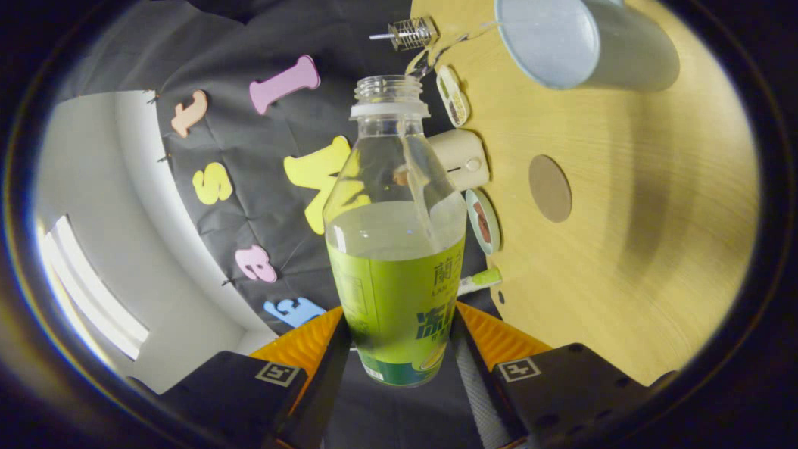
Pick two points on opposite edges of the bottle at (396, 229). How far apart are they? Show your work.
Real size ~ 5.1 cm
Opposite edges: (325, 222), (463, 237)
Apparent size = sqrt((463 - 325)**2 + (237 - 222)**2) = 139 px
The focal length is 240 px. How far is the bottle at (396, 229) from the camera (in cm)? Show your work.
Distance = focal length * real size / apparent size = 240 * 5.1 / 139 = 8.8 cm
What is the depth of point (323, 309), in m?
1.054
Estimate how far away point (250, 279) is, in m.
1.015
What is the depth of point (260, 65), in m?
0.639
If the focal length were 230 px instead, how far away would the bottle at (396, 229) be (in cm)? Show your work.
Distance = focal length * real size / apparent size = 230 * 5.1 / 139 = 8.4 cm
